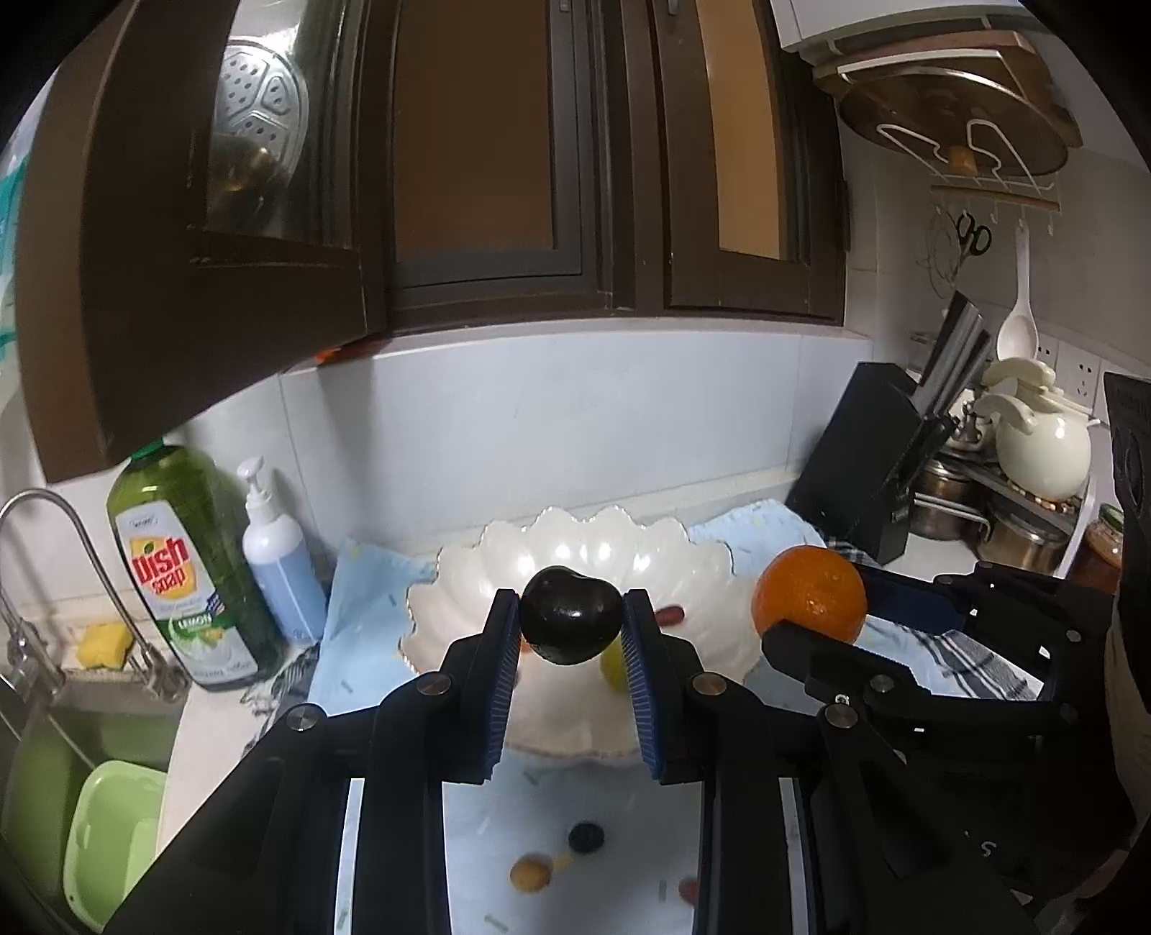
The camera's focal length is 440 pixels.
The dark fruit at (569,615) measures 3 centimeters across.
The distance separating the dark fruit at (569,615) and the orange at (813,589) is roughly 8 centimeters.
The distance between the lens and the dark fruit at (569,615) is 11 centimeters.
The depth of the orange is 13 centimeters.
